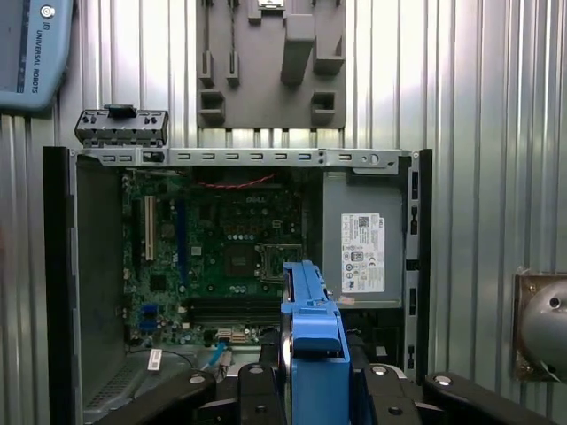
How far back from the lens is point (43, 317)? 49 cm
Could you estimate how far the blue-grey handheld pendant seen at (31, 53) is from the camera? 44 cm
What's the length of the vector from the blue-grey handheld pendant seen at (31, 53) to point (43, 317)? 36 cm
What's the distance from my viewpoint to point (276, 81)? 48 cm
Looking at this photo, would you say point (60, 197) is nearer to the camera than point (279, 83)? yes
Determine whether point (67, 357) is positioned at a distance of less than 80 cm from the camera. yes
